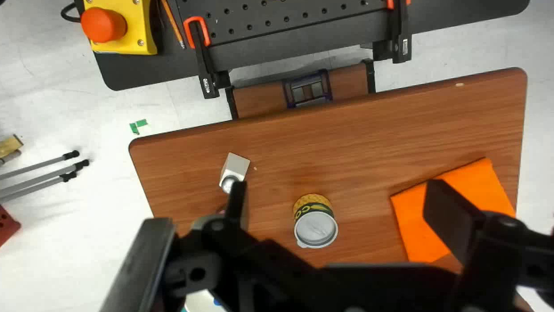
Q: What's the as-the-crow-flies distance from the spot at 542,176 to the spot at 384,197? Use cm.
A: About 110.0 cm.
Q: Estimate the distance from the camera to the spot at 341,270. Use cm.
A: About 9.5 cm.
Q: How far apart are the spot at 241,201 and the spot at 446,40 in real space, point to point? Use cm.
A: About 117.4 cm.
